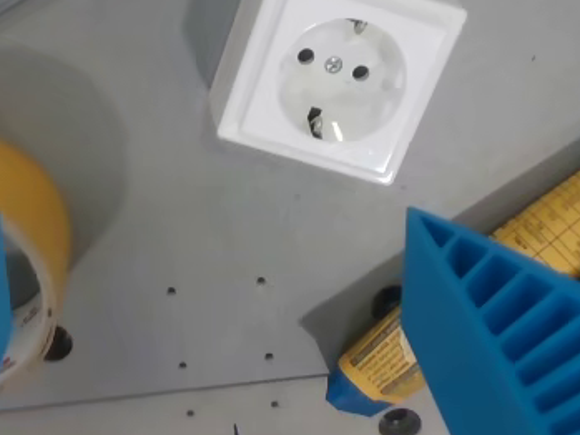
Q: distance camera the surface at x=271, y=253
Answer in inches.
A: 15.6 inches, roughly.
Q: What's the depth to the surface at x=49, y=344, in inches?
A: It's 13.5 inches away.
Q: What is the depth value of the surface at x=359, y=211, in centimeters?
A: That's 39.1 centimeters.
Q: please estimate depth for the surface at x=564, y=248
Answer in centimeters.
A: I'd estimate 37.3 centimeters.
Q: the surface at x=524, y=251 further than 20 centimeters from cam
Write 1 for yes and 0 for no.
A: 1
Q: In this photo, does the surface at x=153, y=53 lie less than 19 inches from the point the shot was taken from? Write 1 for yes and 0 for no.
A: 1
